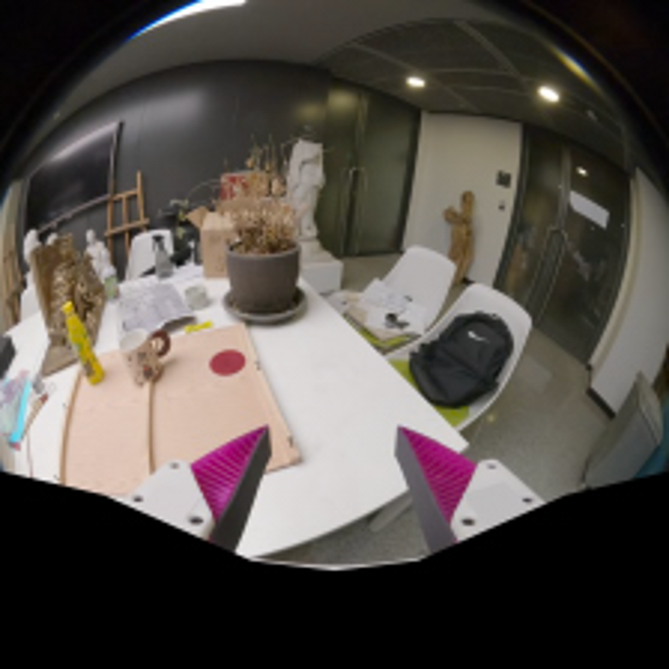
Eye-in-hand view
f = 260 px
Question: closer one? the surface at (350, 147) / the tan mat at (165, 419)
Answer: The tan mat at (165, 419)

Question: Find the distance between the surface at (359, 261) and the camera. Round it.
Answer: Approximately 3.8 m

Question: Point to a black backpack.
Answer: (464, 359)

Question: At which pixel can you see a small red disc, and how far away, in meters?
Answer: (228, 362), 0.6 m

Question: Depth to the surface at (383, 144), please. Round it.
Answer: Approximately 3.0 m

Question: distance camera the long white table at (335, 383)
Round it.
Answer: Approximately 0.6 m

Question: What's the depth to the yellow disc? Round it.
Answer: Not in this picture

